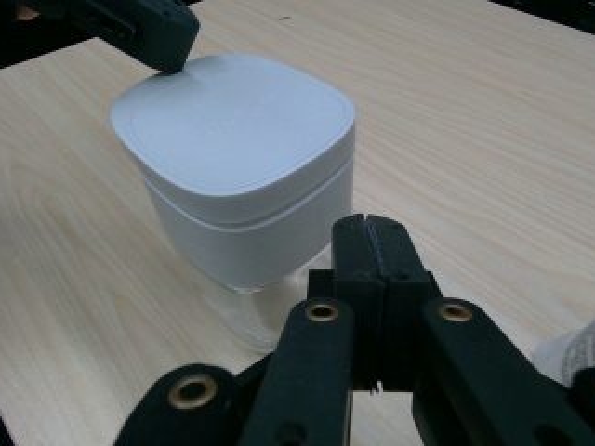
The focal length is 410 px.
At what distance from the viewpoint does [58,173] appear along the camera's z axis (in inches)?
12.03

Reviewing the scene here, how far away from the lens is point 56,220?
0.276 m

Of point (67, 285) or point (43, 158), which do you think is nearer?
point (67, 285)

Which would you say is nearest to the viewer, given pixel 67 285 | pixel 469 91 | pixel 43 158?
pixel 67 285

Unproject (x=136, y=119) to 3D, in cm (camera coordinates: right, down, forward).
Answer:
(-5.7, -3.7, 14.8)

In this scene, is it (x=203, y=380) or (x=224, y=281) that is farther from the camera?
(x=224, y=281)

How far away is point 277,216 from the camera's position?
0.438ft

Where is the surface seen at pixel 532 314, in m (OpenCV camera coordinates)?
(0.130, 0.051, 0.213)

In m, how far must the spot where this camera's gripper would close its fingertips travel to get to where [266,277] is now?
0.053

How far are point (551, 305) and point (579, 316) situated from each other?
0.049 feet

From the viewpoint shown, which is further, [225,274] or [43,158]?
[43,158]

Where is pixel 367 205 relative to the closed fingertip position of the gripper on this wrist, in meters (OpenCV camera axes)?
(0.029, -0.018, 0.159)

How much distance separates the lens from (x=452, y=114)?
0.333 m

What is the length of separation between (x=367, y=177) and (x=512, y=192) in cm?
10.2

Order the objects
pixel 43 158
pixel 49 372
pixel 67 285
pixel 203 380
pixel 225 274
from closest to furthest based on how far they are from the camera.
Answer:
pixel 203 380 → pixel 225 274 → pixel 49 372 → pixel 67 285 → pixel 43 158

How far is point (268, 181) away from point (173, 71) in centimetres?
7.6

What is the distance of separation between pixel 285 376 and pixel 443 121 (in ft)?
1.044

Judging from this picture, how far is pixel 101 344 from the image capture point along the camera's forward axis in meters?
0.217

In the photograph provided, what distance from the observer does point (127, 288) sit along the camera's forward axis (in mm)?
238

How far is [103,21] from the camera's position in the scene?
151mm

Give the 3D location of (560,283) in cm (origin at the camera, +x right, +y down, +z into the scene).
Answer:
(15.4, 3.5, 22.4)

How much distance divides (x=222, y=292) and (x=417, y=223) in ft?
0.424

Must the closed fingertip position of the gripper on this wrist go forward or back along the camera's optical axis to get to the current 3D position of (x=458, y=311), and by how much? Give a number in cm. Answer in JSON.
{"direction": "back", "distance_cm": 4.4}

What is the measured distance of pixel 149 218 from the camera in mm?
272

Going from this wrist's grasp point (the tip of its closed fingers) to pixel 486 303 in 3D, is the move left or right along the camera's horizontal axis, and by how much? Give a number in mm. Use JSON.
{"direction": "right", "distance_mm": 88}

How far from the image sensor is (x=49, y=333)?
0.223 meters

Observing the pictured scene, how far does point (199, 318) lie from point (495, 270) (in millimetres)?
173
